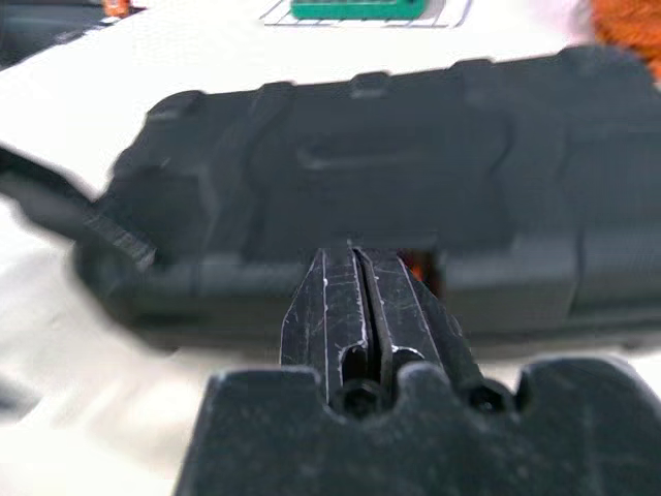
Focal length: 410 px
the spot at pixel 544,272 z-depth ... 11.1 cm
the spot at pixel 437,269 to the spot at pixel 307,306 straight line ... 5.6 cm
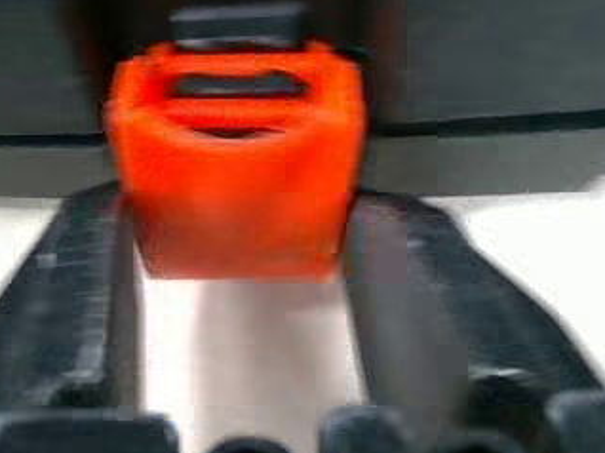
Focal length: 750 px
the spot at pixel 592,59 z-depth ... 9.2 cm
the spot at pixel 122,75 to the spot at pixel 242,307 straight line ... 4.8 cm
